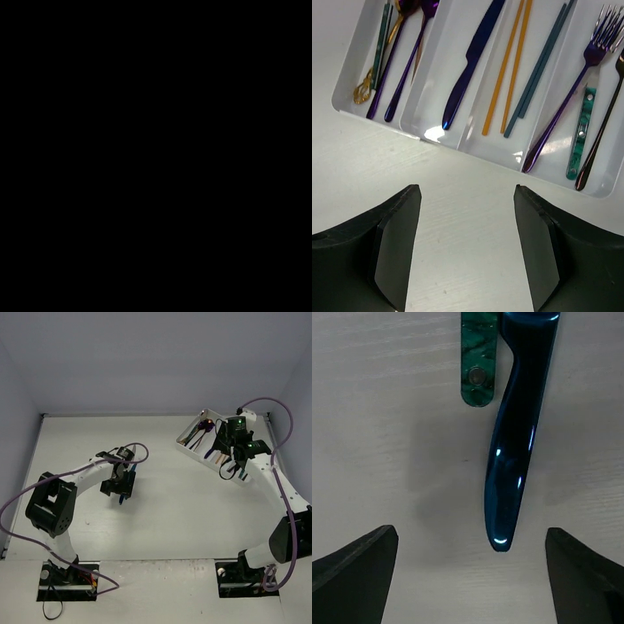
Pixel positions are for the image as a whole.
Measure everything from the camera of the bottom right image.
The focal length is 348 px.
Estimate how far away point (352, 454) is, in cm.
14.8
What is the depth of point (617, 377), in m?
0.122
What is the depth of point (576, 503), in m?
0.157
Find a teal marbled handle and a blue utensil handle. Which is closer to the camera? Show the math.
Teal marbled handle: at (478, 347), depth ≈ 11.4 cm
Blue utensil handle: at (514, 436), depth ≈ 13.6 cm
Compare the depths: 11.4 < 13.6
Closer: teal marbled handle
